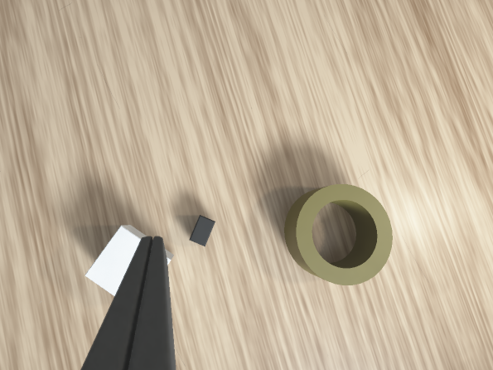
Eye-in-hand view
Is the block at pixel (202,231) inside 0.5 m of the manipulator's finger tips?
yes
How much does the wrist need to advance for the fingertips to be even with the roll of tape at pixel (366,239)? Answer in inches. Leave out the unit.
6.0
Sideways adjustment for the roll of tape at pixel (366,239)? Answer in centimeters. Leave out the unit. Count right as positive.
20.1
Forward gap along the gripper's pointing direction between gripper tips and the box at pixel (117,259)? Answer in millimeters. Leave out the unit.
110
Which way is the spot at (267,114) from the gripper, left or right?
right
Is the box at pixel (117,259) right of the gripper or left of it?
left
